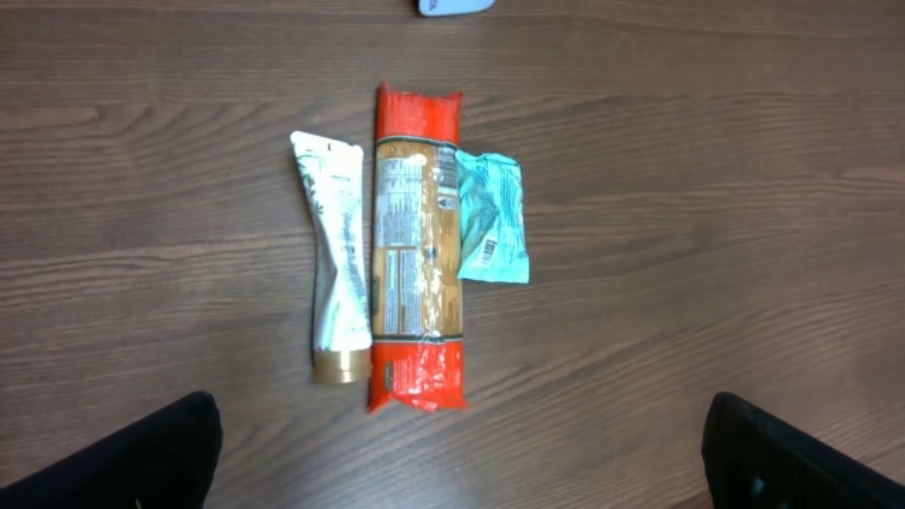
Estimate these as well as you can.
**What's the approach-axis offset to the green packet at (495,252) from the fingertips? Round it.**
Approximately 32 cm.

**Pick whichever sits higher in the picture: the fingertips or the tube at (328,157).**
The tube at (328,157).

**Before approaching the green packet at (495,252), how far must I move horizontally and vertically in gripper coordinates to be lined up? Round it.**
4 cm right, 12 cm down.

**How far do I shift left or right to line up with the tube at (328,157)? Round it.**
11 cm left.

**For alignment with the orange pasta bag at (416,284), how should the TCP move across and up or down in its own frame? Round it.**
3 cm left, 13 cm down.

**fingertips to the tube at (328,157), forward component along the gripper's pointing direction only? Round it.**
Approximately 32 cm.

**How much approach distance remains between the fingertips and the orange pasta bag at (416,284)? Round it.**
Approximately 28 cm.

